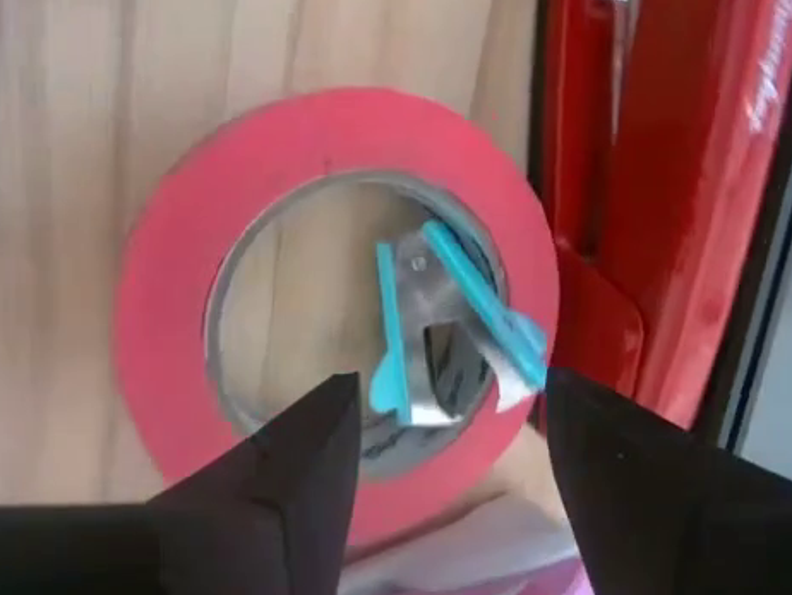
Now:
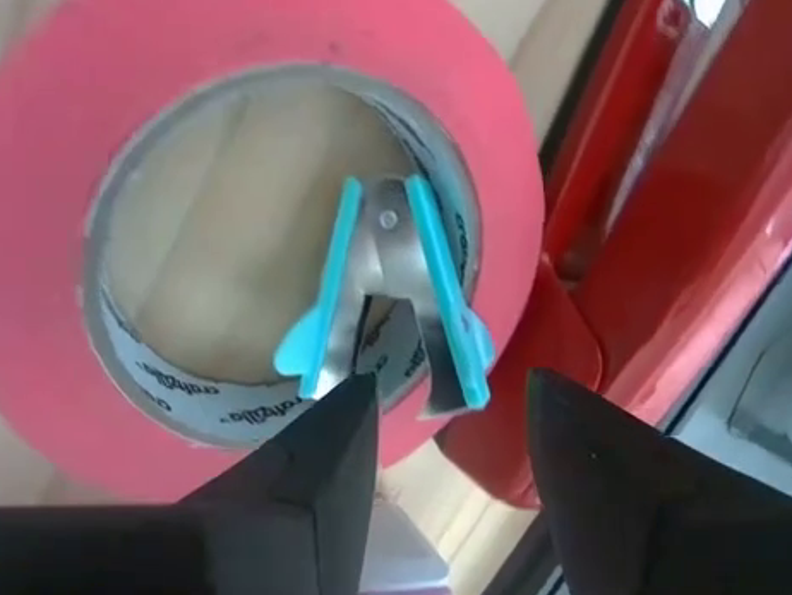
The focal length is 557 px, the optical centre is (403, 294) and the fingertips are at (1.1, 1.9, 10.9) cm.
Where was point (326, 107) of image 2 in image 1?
[342, 200]
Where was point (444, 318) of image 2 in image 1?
[489, 325]
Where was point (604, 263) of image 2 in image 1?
[612, 229]
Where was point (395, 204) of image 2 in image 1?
[420, 250]
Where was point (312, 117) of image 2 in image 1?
[335, 211]
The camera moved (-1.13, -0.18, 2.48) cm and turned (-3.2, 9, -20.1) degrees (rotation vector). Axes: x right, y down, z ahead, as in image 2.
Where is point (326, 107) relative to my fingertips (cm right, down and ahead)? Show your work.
In image 1: (342, 200)
Lens distortion: small
With the camera's turn undone = (342, 200) rotated by (3.2, -9, 20.1) degrees = (295, 134)
Parallax in x = 295 - 326 = -31 px
Pixels from centre = 295 - 403 = -108 px
Depth = (focal length · move right - pixels from centre · move ahead) / parallax = (557 · (-1.13) - (-108) · 2.48) / (-31) = (-629.41 - (-267.84)) / (-31) = -361.57 / (-31) = 11.7 cm
Right of the camera = (x - centre x) · depth / focal length = (326 - 403) · 11.7 / 557 = -1.6 cm
Down from the camera = (y - centre y) · depth / focal length = (107 - 294) · 11.7 / 557 = -3.9 cm
From the fingertips = (right, down, depth) - fingertips = (-1.6, -3.9, 11.7) - (1.1, 1.9, 10.9) = (-2.7, -5.8, 0.8) cm
Between the fingers? no
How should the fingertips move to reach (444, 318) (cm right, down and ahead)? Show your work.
In image 1: (489, 325)
Lens distortion: small
With the camera's turn undone = (489, 325) rotated by (3.2, -9, 20.1) degrees = (392, 306)
Parallax in x = 392 - 444 = -52 px
Pixels from centre = 392 - 403 = -11 px
Depth = (focal length · move right - pixels from centre · move ahead) / parallax = (557 · (-1.13) - (-11) · 2.48) / (-52) = (-629.41 - (-27.28)) / (-52) = -602.13 / (-52) = 11.6 cm
Right of the camera = (x - centre x) · depth / focal length = (444 - 403) · 11.6 / 557 = 0.9 cm
Down from the camera = (y - centre y) · depth / focal length = (318 - 294) · 11.6 / 557 = 0.5 cm
From the fingertips = (right, down, depth) - fingertips = (0.9, 0.5, 11.6) - (1.1, 1.9, 10.9) = (-0.2, -1.4, 0.7) cm
Between the fingers? maybe
